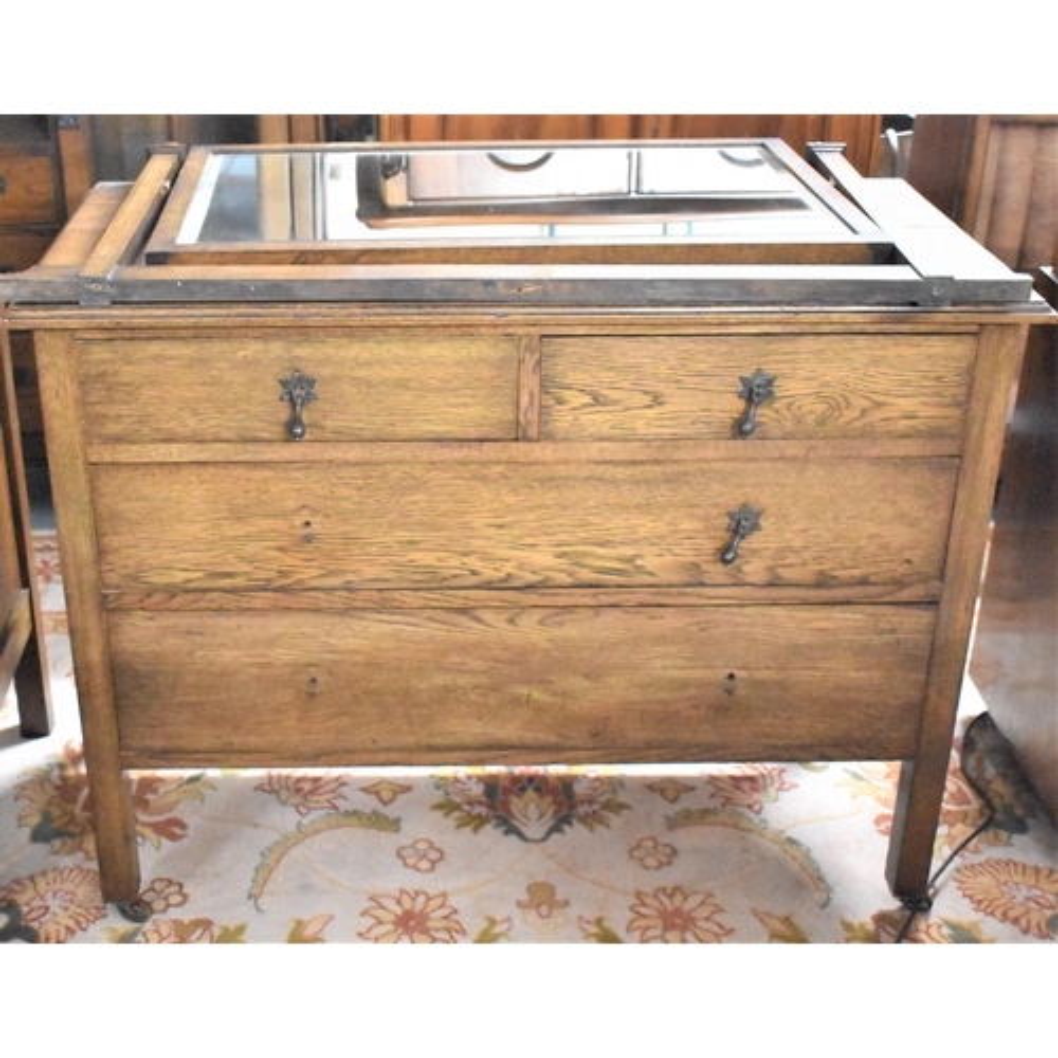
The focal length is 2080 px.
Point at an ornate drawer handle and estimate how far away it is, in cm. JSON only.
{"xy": [297, 398], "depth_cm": 221.1}
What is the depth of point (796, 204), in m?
2.400
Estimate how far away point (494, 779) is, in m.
2.787
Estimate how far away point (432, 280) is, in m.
2.177
